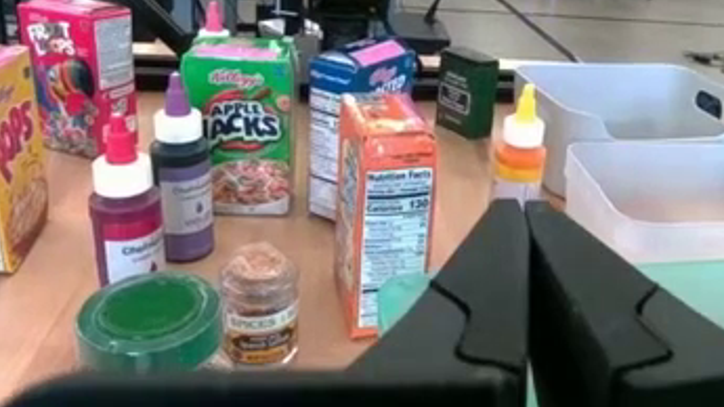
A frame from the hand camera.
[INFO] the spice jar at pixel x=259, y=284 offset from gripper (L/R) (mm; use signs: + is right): -111
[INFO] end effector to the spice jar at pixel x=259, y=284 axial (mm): 187
